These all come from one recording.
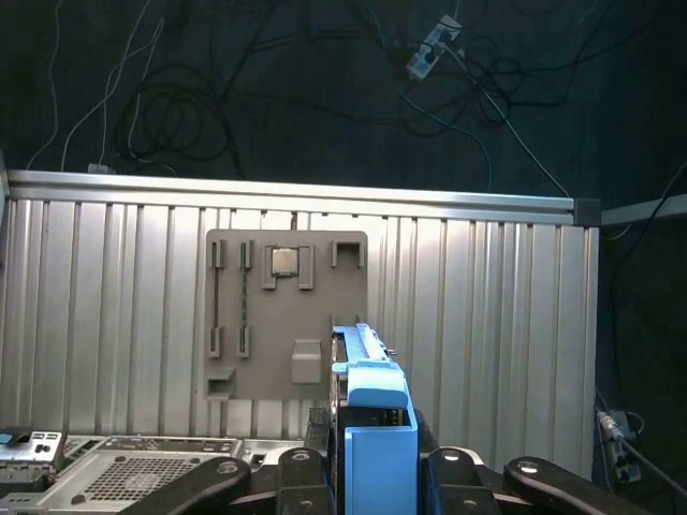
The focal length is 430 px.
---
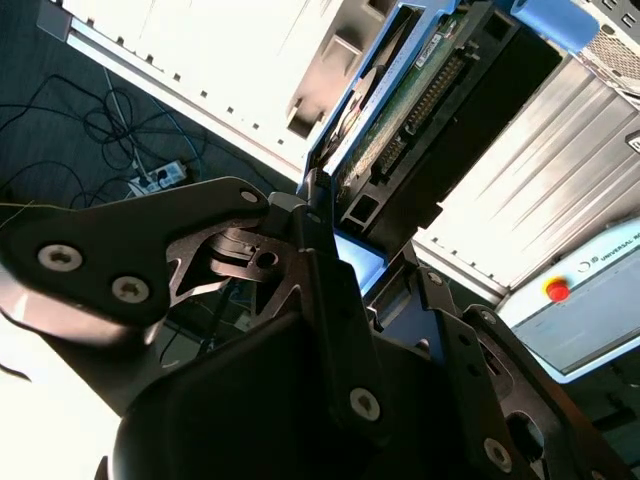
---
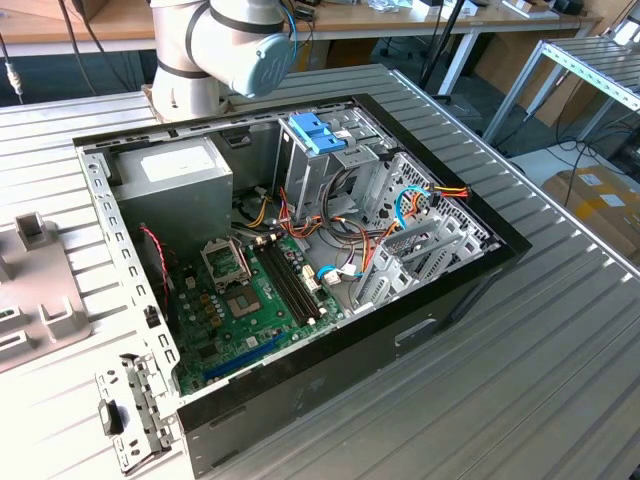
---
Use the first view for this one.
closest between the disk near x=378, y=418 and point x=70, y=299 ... the disk near x=378, y=418
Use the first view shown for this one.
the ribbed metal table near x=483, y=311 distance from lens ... 22 inches
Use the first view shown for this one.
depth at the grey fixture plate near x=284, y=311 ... 21 inches
